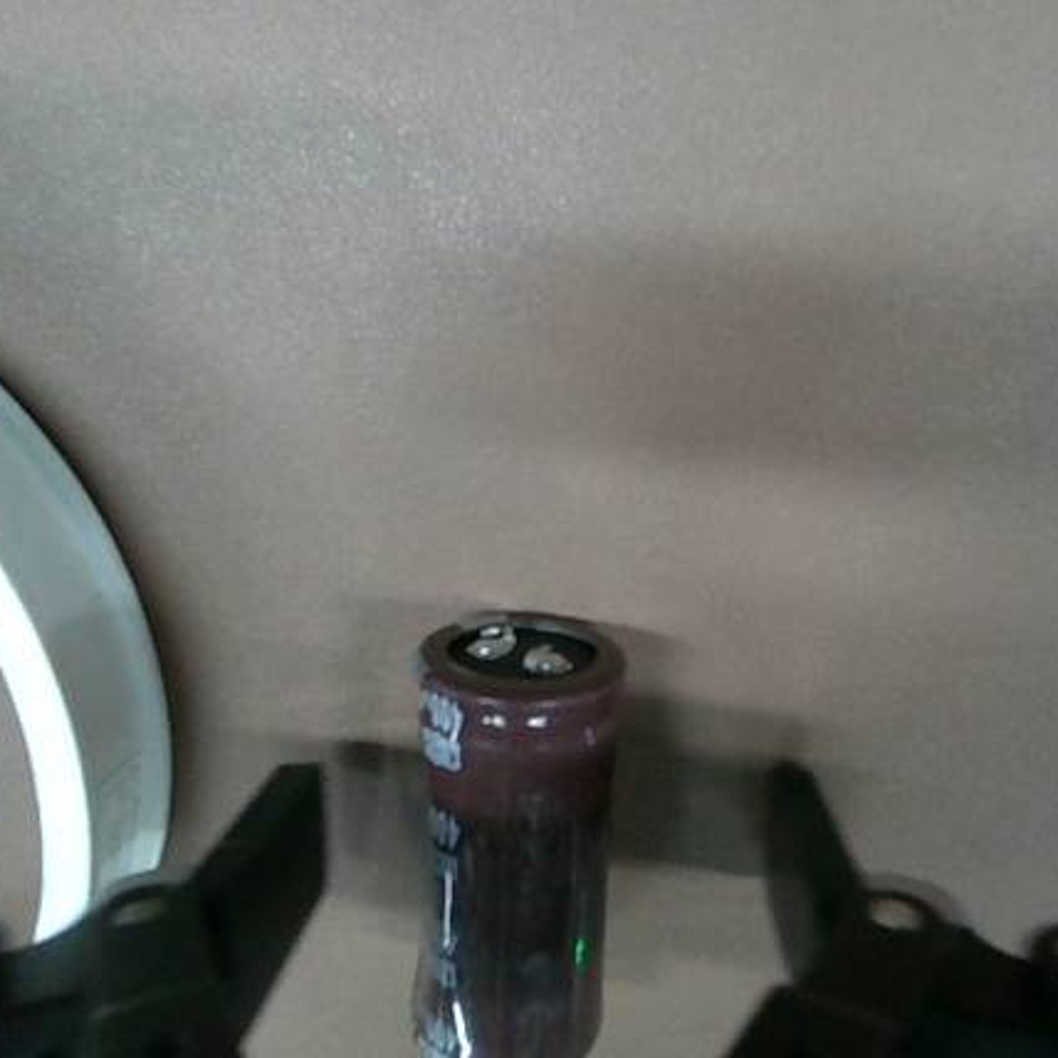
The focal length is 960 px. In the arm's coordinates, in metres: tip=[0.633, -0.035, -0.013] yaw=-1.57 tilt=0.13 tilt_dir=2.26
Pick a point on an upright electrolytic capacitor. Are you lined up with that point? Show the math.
Upright electrolytic capacitor: pixel (517, 824)
Where the gripper would land: (543, 837)
Gap right in the picture ~ 0.003 m
Gap up in the picture ~ 0.023 m
Picture right, in the arm's axes = (cos(yaw), sin(yaw)) = (cos(-1.57), sin(-1.57)) = (0.001, -1.000)
Picture up, in the arm's axes = (-sin(yaw), cos(yaw)) = (1.000, 0.001)
Move = gap right * picture right + gap up * picture up = 0.003 * (0.001, -1.000) + 0.023 * (1.000, 0.001) = (0.023, -0.003) m
New position = tip + move = (0.633, -0.035) + (0.023, -0.003) = (0.656, -0.038) m
Length of the move = sqrt(0.023**2 + (-0.003)**2) = 0.023 m
Lined up (within 0.02 m)? 0.023 >= 0.02, so no
